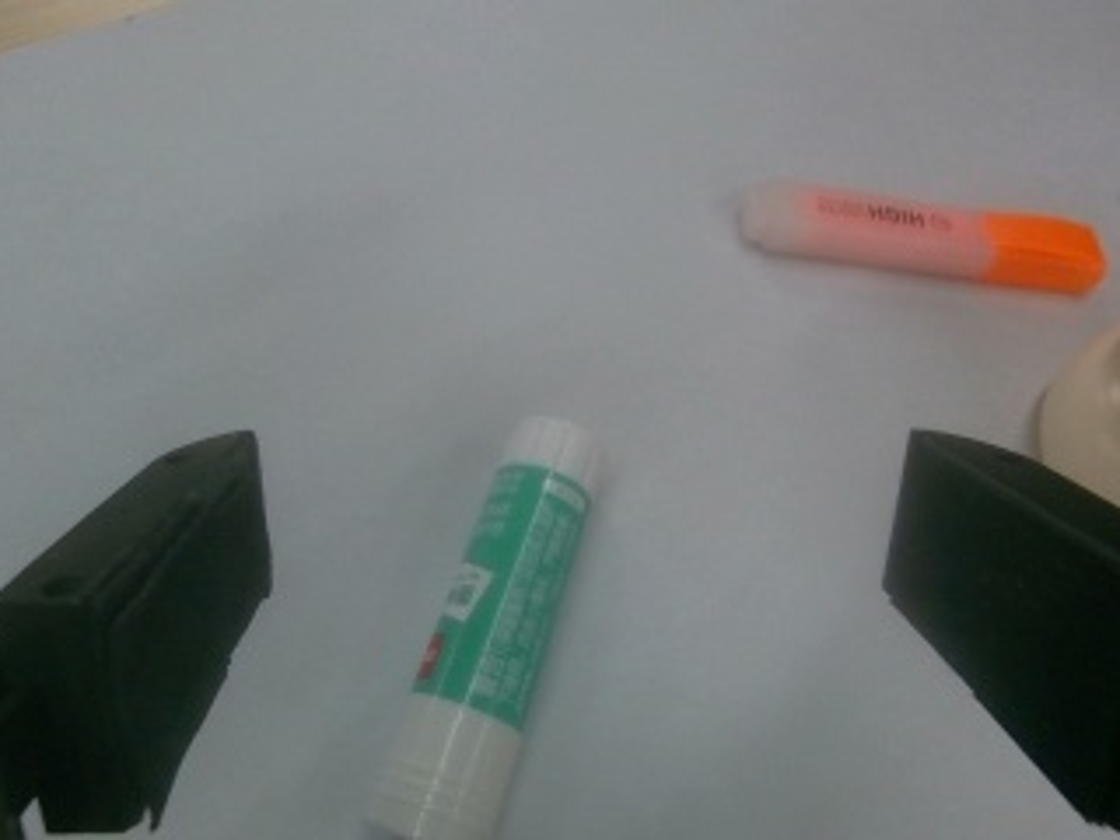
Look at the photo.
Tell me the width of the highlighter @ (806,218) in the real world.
about 2.3cm
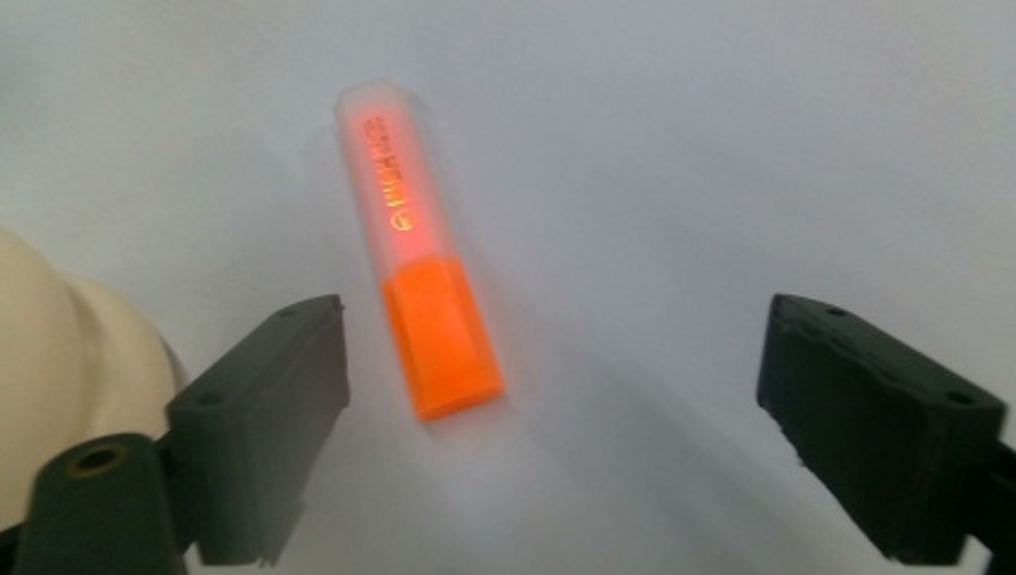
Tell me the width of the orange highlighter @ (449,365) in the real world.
about 2.3cm
